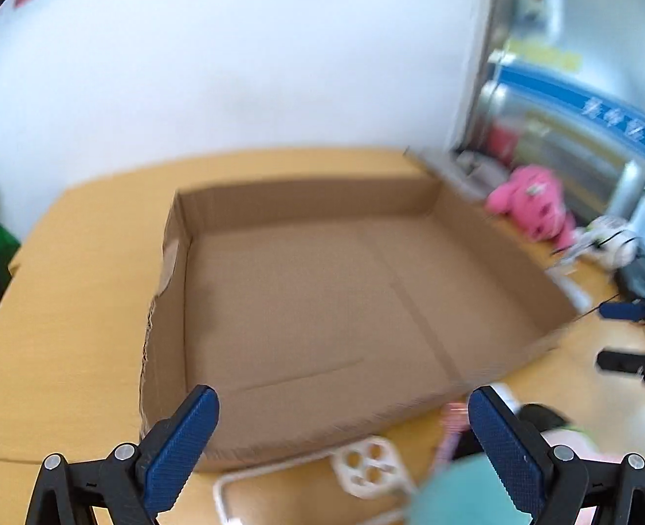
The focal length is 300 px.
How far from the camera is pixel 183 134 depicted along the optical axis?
0.73 metres

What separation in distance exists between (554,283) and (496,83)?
94.7 cm

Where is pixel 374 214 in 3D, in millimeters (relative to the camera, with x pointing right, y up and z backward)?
(90, 83, -513)

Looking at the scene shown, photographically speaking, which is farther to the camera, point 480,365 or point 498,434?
point 480,365

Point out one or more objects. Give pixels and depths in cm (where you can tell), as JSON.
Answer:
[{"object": "cardboard box", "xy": [348, 300], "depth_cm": 34.5}, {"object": "white phone case", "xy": [299, 496], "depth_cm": 17.4}, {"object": "table", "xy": [54, 334]}]

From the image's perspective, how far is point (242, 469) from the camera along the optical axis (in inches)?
7.34

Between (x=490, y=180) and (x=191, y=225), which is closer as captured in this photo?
(x=191, y=225)

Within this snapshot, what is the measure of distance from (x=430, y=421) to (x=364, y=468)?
8.0 centimetres

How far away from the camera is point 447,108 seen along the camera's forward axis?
3.149 ft

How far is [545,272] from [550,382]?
147 mm

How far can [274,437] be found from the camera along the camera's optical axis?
0.21 metres

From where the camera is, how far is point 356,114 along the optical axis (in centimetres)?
88.0

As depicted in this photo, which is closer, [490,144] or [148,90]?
[148,90]

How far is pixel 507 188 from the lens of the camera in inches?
24.05

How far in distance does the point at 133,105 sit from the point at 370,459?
904mm

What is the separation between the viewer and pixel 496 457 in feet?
0.23

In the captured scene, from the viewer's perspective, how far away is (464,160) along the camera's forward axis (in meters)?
0.75

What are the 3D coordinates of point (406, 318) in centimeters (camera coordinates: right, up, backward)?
(9.6, -6.3, -32.9)
